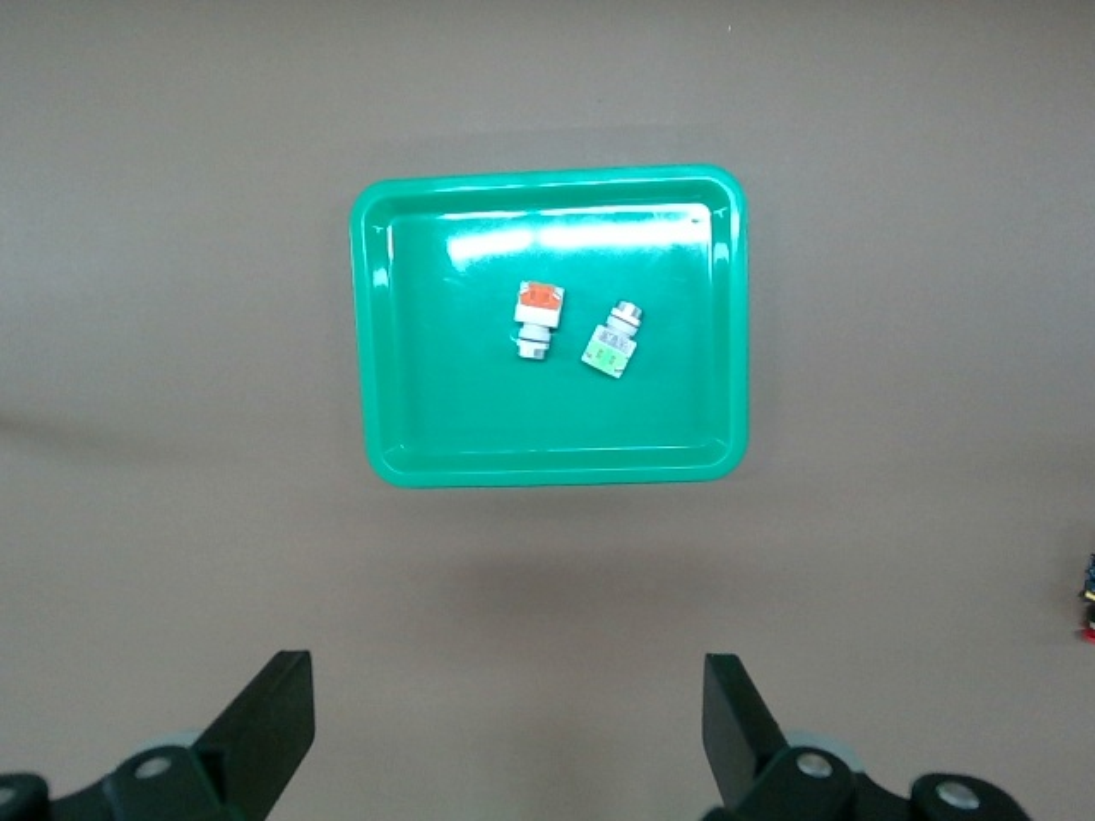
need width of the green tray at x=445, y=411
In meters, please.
0.332 meters.

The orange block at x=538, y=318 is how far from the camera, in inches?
21.8 inches.

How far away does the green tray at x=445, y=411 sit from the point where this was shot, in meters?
0.601 meters.

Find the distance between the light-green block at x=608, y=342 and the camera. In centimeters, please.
55.7 centimeters.

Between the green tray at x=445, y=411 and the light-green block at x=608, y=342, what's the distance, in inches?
6.3 inches.

